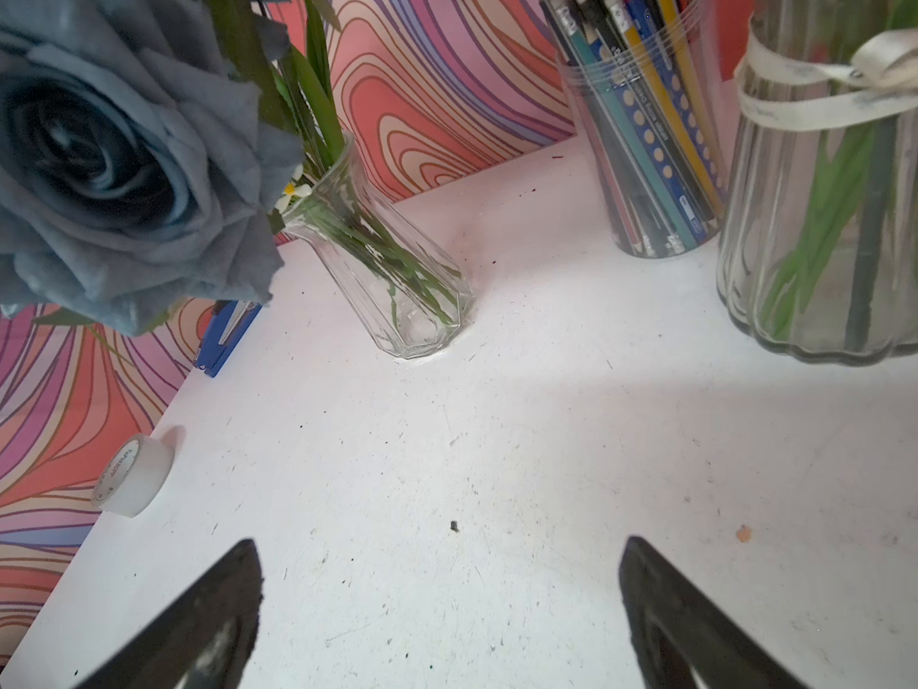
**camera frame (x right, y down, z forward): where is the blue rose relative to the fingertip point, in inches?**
(-3.9, -3.1, 0.7)

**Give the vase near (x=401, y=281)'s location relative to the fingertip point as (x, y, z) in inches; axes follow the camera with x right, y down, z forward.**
(-1.5, -3.6, 10.0)

